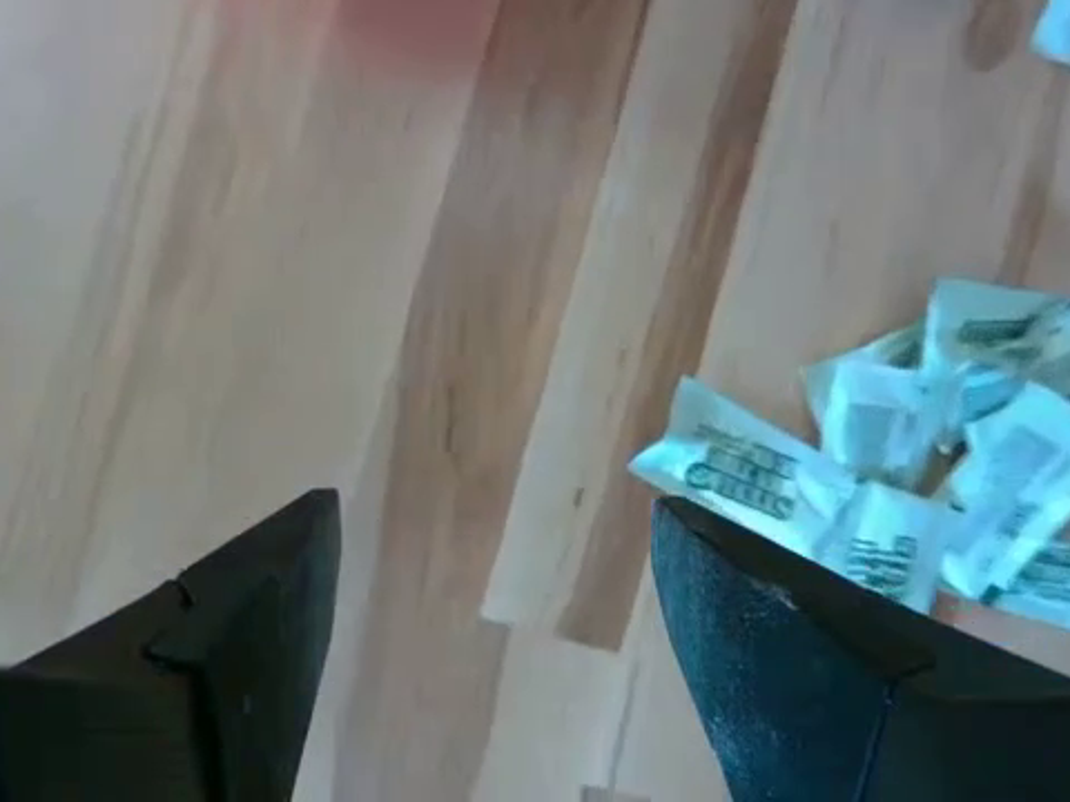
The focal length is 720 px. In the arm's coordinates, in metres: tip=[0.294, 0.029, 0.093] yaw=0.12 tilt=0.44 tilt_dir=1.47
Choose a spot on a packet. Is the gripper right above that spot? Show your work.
Packet: at (727, 460)
Spot straight below the gripper: (445, 503)
Error right in the image ≈ 0.084 m
Error up in the image ≈ 0.013 m
Image right, in the arm's axes = (cos(yaw), sin(yaw)) = (cos(0.12), sin(0.12)) = (0.993, 0.120)
Image up, in the arm's axes = (-sin(yaw), cos(yaw)) = (-0.120, 0.993)
Move = error right × image right + error up × image up = 0.084 × (0.993, 0.120) + 0.013 × (-0.120, 0.993) = (0.082, 0.023) m
New position = tip + move = (0.294, 0.029) + (0.082, 0.023) = (0.376, 0.052) m
Length of the move = √(0.082² + 0.023²) = 0.085 m
Lined up (within 0.02 m)? 0.085 ≥ 0.02, so no
